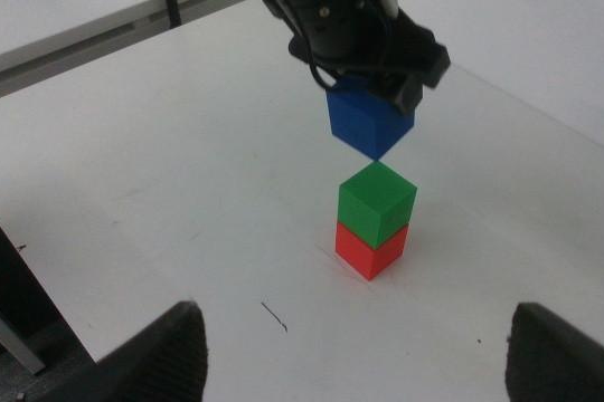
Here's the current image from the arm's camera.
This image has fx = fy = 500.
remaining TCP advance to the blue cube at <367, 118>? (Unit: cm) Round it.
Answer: 28 centimetres
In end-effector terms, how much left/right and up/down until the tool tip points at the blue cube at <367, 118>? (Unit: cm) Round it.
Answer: right: 2 centimetres, up: 0 centimetres
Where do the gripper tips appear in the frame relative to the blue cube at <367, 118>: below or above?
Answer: below
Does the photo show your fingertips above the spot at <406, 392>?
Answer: yes
